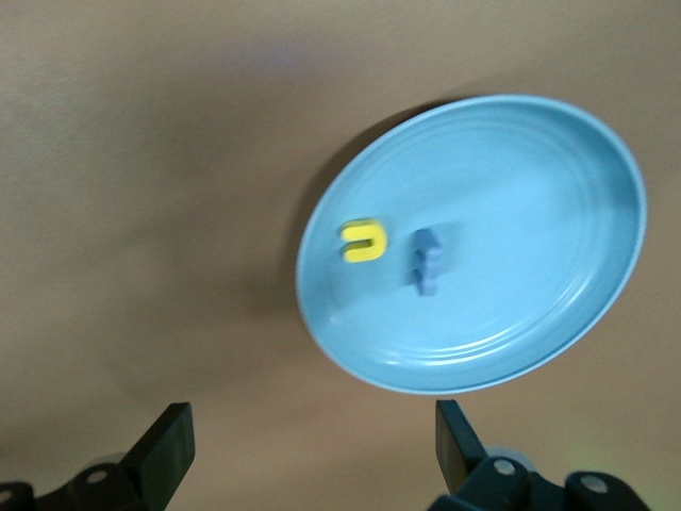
[request] Less than 600 mm from the camera: is that where the yellow letter at column 362, row 242 is? Yes or no?
[reply] yes
[request] What's the distance from my viewpoint to pixel column 236, row 491? Answer in a sentence.
[reply] The depth is 380 mm.
[request] Which of pixel column 442, row 432 and pixel column 355, row 200 is at the greater distance from the camera? Answer in a sentence.
[reply] I think pixel column 355, row 200.
[request] From the camera, how far is pixel column 571, row 444? Answer in a sentence.
[reply] It's 378 mm away.
[request] I need the actual distance from the blue letter at column 426, row 261 to the yellow letter at column 362, row 242, not the on-screen one. Tell me briefly.
[reply] Just about 39 mm.
[request] What depth does the camera see pixel column 432, row 290 at? Tell me briefly.
[reply] 251 mm or so.
[request] The blue letter at column 426, row 261 is how far from the camera? Answer in a sentence.
[reply] It's 240 mm away.
[request] Between pixel column 501, row 39 and pixel column 601, row 198, which is nearer the lens? Tell me briefly.
[reply] Looks like pixel column 501, row 39.
